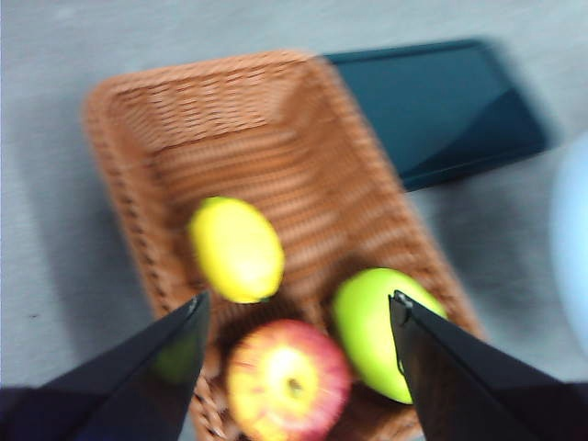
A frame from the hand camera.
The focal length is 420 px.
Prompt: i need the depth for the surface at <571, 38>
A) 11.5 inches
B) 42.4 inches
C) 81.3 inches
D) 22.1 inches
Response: D) 22.1 inches

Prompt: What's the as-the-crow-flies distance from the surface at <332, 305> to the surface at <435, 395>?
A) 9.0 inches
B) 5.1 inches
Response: A) 9.0 inches

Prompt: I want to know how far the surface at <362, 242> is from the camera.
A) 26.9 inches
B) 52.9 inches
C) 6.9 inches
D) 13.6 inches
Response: D) 13.6 inches

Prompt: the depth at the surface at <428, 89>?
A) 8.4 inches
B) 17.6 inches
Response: B) 17.6 inches

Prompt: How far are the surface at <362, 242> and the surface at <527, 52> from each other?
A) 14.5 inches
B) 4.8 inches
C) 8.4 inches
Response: A) 14.5 inches

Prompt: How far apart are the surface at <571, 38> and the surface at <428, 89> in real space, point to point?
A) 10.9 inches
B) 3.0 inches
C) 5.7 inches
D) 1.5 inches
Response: A) 10.9 inches

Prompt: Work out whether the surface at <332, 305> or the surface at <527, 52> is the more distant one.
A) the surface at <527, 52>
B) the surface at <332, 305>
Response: A) the surface at <527, 52>

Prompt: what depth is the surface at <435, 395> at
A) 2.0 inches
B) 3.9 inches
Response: B) 3.9 inches

